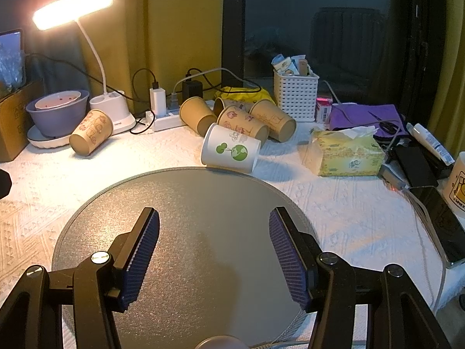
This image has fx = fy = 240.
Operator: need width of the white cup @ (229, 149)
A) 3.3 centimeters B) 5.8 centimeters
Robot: B)
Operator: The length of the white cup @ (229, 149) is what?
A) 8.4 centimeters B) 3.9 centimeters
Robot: A)
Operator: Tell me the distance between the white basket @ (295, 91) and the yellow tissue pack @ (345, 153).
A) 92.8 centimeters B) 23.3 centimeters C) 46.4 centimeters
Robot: B)
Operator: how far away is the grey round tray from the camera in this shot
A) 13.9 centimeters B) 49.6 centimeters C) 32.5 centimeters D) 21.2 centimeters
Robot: D)
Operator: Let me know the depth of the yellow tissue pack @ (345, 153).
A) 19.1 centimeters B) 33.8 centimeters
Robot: B)
